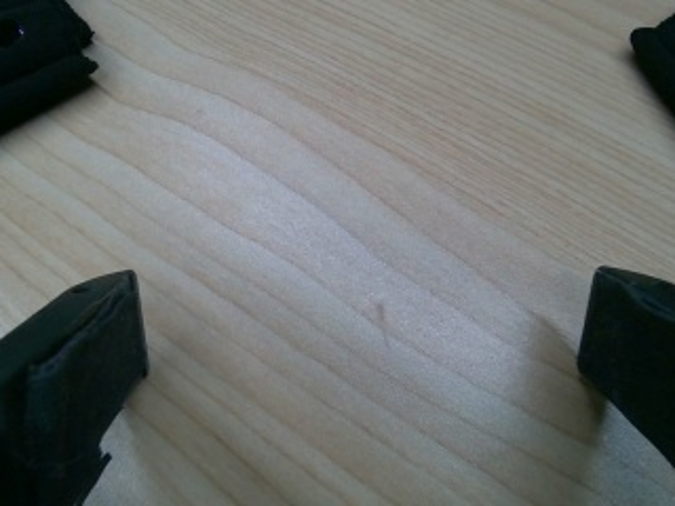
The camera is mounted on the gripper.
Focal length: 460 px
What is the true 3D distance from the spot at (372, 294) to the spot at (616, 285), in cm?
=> around 4.7 centimetres
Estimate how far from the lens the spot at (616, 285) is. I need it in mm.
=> around 76 millimetres
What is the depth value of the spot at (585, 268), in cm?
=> around 10.9 centimetres
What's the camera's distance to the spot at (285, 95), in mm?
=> around 132 millimetres
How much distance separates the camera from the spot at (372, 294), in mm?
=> around 105 millimetres
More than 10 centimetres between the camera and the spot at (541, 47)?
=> yes
